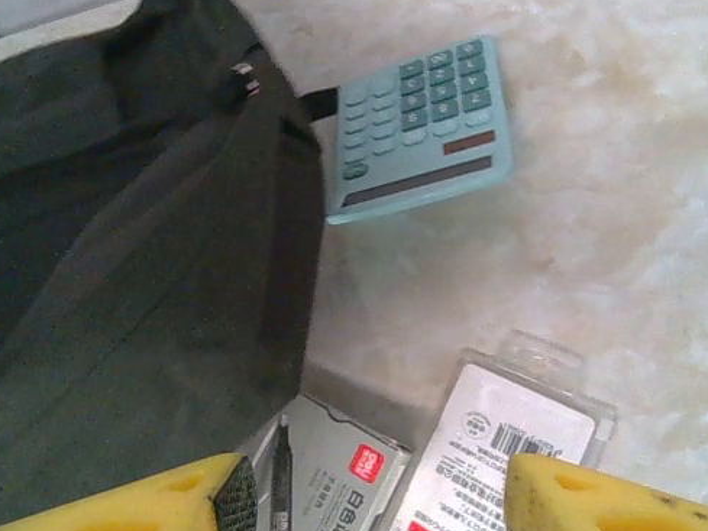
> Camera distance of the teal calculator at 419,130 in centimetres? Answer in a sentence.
From the look of it, the teal calculator at 419,130 is 37.4 centimeters from the camera.
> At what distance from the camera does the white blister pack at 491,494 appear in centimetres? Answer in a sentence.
The photo places the white blister pack at 491,494 at a depth of 29.4 centimeters.
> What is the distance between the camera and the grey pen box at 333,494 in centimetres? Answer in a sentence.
From the look of it, the grey pen box at 333,494 is 29.7 centimeters from the camera.
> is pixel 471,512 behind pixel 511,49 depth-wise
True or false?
False.
